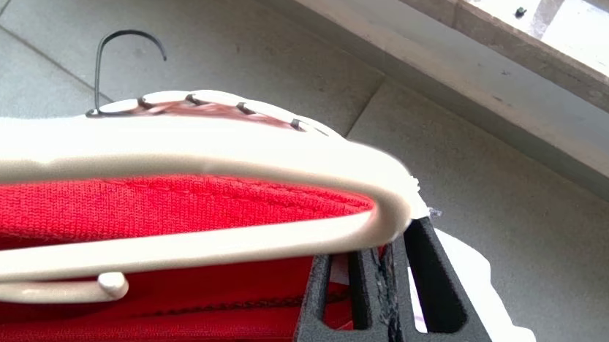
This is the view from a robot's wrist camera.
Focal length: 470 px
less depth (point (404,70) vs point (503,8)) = point (503,8)
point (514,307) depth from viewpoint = 579 mm
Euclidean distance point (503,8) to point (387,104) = 300 mm
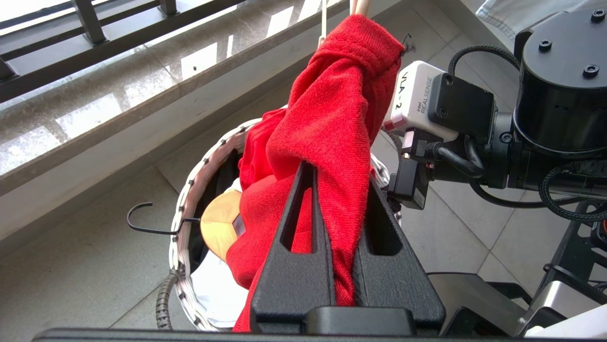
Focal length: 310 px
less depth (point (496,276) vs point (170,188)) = point (170,188)
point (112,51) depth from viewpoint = 498 mm
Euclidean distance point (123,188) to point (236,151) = 392 mm
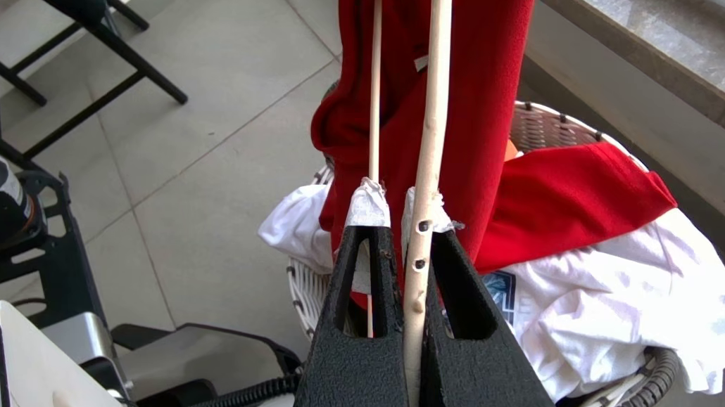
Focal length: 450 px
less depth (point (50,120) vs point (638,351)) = point (638,351)
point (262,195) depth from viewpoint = 992 mm
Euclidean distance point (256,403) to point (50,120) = 1206 mm
